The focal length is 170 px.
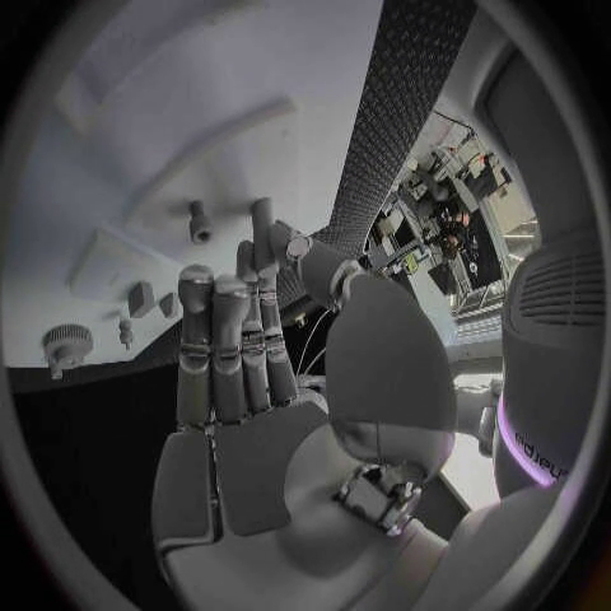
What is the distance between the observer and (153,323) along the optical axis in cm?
17.3

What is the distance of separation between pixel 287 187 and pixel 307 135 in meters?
0.040

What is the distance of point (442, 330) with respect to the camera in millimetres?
2632

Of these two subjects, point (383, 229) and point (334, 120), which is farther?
point (383, 229)

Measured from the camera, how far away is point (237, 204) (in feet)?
0.366

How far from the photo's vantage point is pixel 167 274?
12.2 centimetres

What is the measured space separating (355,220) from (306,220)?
0.130 metres

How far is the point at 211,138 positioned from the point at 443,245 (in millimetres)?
2887

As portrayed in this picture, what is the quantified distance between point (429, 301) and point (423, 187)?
5.436 feet

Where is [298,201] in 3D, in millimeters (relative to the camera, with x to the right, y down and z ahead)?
(-3, -79, 153)

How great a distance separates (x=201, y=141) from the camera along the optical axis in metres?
0.061

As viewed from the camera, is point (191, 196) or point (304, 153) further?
point (304, 153)

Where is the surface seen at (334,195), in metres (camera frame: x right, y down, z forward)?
(0.037, -0.098, 0.174)

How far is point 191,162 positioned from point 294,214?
0.114 m

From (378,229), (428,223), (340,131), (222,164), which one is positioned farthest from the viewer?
(428,223)

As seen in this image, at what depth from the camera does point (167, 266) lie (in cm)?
11.5

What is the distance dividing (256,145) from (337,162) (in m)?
0.081

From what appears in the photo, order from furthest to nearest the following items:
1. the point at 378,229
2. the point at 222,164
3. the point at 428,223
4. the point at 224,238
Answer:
the point at 428,223 → the point at 378,229 → the point at 224,238 → the point at 222,164

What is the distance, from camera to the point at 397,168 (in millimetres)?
184

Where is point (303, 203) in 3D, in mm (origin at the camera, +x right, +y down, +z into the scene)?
(2, -81, 159)

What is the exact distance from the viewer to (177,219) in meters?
0.088

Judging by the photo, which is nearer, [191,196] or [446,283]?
[191,196]

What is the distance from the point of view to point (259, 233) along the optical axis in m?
0.108
